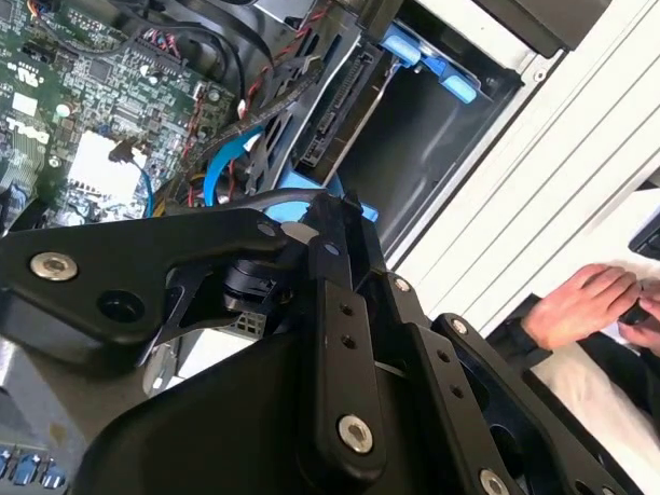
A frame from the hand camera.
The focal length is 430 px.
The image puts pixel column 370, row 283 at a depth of 125 mm.
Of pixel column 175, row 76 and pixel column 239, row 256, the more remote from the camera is pixel column 175, row 76.
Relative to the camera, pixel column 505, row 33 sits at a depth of 161 mm.
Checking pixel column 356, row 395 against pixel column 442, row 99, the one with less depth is pixel column 356, row 395.
